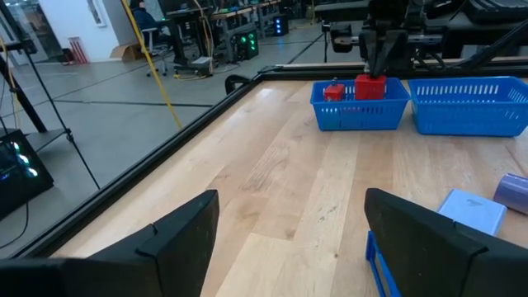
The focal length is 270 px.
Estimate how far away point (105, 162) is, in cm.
221.5
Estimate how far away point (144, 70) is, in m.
5.100
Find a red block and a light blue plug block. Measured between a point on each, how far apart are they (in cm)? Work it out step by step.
Red block: pixel (369, 86), depth ≈ 43.4 cm
Light blue plug block: pixel (473, 210), depth ≈ 23.6 cm
Offset in the image plane ≈ 16.0 cm
Depth offset = 43.4 - 23.6 = 19.8 cm
Straight-line distance = √(offset in the image plane² + depth offset²) = √(16.0² + 19.8²) = 25.5 cm
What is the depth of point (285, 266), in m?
0.247
